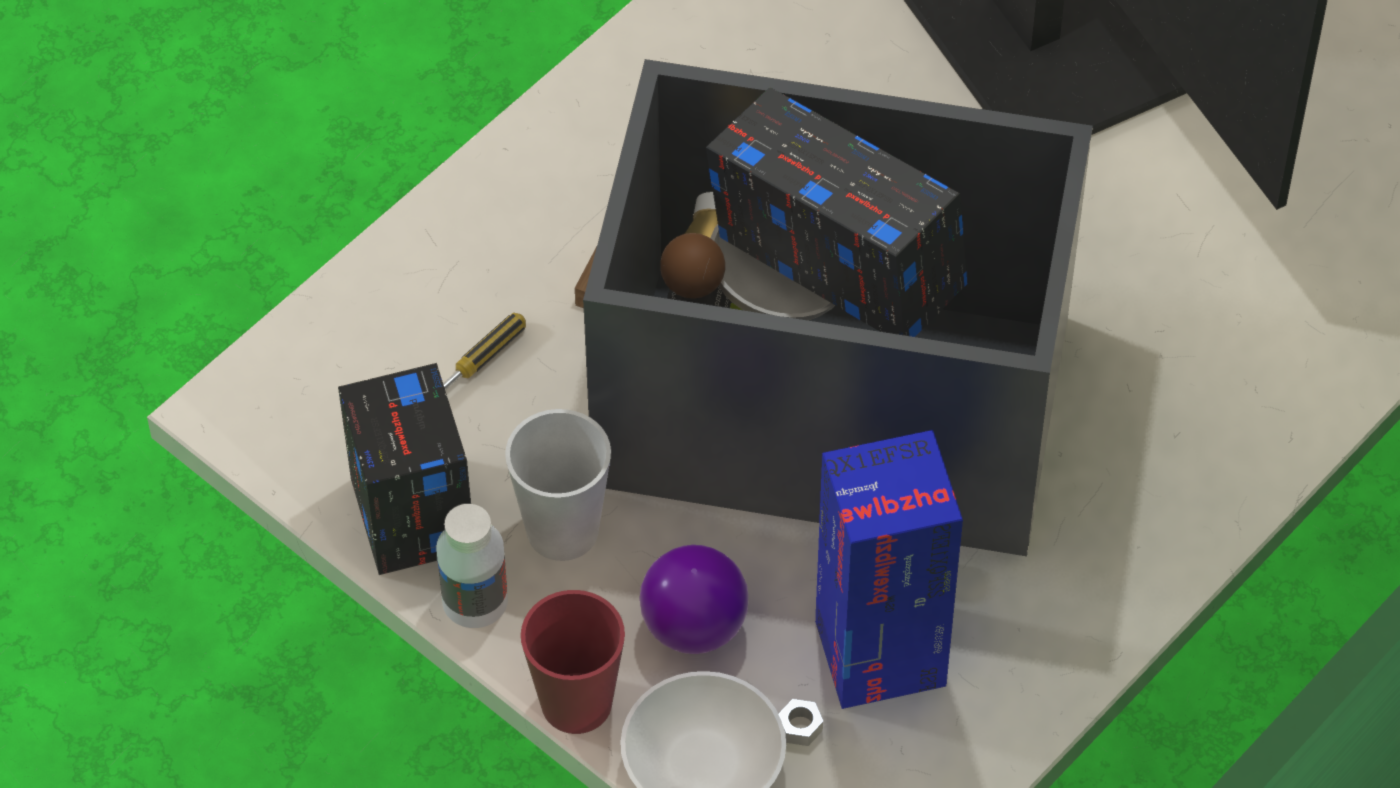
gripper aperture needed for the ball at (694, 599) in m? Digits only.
0.07

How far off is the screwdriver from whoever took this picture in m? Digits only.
2.75

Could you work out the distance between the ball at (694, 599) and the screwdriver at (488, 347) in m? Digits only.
0.28

